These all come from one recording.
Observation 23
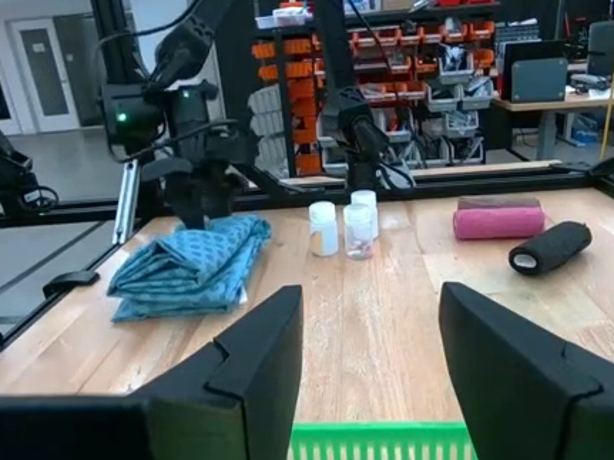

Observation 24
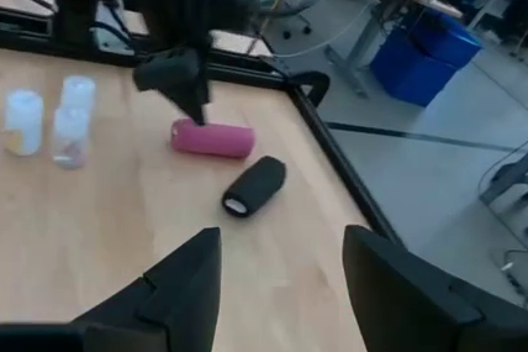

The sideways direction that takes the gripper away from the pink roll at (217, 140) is right.
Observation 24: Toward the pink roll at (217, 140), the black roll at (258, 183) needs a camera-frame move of 5.0 cm to the left, 5.4 cm up and 3.5 cm forward.
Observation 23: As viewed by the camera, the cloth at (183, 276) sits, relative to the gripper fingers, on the left.
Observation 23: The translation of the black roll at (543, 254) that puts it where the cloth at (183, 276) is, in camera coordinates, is 36.6 cm to the left, 2.3 cm down and 0.1 cm back.
